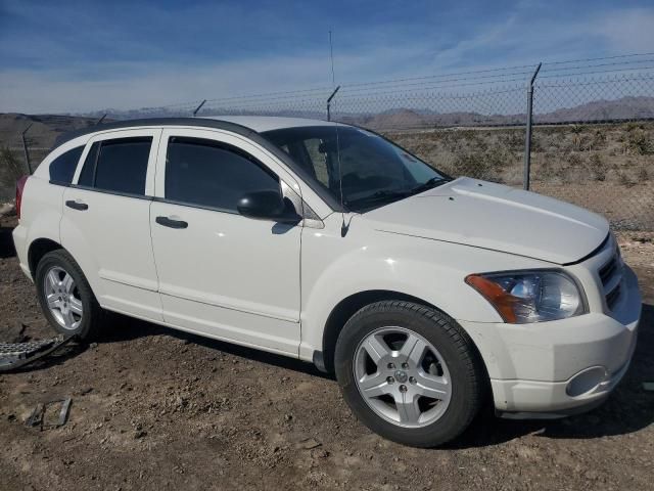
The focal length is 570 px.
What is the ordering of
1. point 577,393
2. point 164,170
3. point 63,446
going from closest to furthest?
point 577,393
point 63,446
point 164,170

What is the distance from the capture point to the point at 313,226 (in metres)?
3.17

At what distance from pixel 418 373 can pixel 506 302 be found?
23.2 inches

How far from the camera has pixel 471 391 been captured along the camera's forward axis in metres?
2.75

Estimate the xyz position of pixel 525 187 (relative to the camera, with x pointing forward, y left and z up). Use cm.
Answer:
(716, -250, 73)

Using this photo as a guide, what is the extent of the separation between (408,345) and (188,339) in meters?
2.35

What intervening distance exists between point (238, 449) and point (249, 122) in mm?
2099

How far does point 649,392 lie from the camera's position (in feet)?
11.4

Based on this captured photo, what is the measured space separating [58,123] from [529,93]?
28902mm

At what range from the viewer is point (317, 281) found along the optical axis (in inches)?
124

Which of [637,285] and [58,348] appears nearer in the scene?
[637,285]

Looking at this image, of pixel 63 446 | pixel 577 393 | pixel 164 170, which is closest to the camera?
pixel 577 393

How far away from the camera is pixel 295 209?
10.7ft

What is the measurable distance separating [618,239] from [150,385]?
5971mm

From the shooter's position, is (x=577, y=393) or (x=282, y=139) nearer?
(x=577, y=393)

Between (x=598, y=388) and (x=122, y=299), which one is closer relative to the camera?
(x=598, y=388)

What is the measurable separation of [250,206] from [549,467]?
2.03 meters

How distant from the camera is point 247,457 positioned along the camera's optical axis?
3.03 metres

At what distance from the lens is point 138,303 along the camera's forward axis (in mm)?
4039

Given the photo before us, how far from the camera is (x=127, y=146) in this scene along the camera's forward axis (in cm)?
416

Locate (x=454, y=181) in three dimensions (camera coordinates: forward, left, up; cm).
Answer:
(409, -91, 46)

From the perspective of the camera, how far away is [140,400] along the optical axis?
370cm

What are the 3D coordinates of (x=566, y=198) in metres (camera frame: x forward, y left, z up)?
(11.58, -4.88, 0.95)
